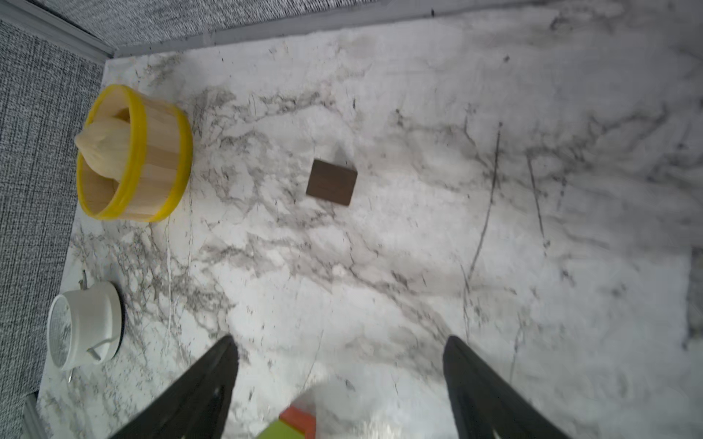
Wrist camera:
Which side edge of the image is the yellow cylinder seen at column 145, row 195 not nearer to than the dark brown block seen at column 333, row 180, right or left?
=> right
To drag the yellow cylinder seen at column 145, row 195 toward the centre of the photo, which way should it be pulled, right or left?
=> right
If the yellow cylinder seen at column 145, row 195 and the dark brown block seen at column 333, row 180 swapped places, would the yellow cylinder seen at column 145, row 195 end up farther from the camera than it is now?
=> no
